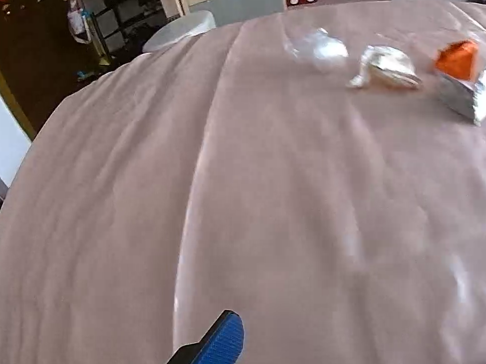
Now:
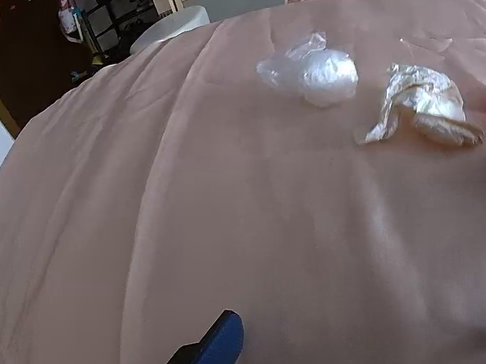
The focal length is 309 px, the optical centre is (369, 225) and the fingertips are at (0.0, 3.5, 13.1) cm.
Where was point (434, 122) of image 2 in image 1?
[392, 74]
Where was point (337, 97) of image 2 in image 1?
[335, 65]
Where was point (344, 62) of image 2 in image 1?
[339, 45]
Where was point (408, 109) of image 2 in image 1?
[375, 67]
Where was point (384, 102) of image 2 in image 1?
[361, 64]
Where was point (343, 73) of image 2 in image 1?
[338, 52]
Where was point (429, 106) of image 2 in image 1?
[388, 66]
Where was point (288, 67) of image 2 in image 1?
[305, 46]
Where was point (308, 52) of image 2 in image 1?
[316, 38]
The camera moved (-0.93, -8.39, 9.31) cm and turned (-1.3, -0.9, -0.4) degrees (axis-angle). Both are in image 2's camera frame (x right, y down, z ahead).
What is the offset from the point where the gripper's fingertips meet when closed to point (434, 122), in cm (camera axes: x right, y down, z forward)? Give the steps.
Match in image 1: (392, 74)
Lens distortion: too large to triangulate
Depth by eye ≈ 14.8 cm
Right of the camera ≈ 3.3 cm
Down from the camera ≈ -5.2 cm
Offset = (right, down, depth) − fingertips = (3.3, -5.2, 14.8) − (0.0, 3.5, 13.1) = (3.3, -8.7, 1.7) cm
Between the fingers? no
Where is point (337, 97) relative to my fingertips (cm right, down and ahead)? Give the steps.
Match in image 1: (335, 65)
Lens distortion: too large to triangulate
Depth by eye ≈ 17.4 cm
Right of the camera ≈ -2.0 cm
Down from the camera ≈ -7.7 cm
Offset = (right, down, depth) − fingertips = (-2.0, -7.7, 17.4) − (0.0, 3.5, 13.1) = (-2.0, -11.2, 4.3) cm
Between the fingers? no
